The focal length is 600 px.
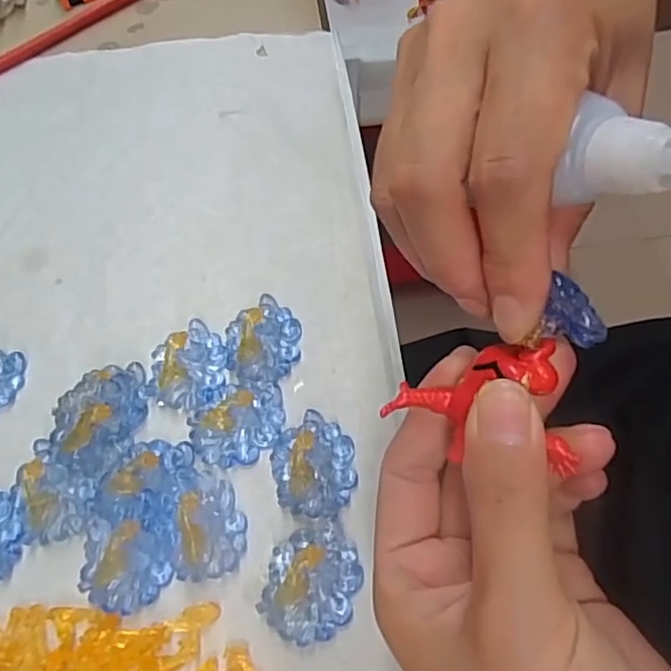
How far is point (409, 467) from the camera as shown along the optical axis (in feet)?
0.565

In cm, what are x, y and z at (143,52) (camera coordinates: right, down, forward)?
(-11.4, -16.8, 34.1)

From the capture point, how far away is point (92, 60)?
340 millimetres

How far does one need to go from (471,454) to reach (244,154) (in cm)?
21.3

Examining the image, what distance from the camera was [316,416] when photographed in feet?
0.753

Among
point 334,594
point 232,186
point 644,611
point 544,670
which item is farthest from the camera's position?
point 232,186

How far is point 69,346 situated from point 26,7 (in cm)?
26.1

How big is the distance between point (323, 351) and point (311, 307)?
22mm

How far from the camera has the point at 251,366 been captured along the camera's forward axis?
239mm

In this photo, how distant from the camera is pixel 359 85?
0.551 metres

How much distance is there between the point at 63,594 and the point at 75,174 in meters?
0.198

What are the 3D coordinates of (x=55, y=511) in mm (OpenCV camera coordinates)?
(-101, 63, 213)

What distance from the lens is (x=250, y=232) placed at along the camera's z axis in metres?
0.277

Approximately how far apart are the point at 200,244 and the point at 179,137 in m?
0.073

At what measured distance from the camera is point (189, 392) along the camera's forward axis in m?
0.234

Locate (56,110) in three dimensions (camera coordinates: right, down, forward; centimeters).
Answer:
(-15.5, -12.5, 31.8)

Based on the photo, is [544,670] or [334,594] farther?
[334,594]

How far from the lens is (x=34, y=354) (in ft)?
0.818

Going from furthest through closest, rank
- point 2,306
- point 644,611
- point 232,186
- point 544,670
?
point 232,186
point 2,306
point 644,611
point 544,670

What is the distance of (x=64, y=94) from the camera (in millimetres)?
325

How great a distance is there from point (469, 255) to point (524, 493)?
57mm

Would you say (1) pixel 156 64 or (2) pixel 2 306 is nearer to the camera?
(2) pixel 2 306

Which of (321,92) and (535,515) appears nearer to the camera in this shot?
(535,515)
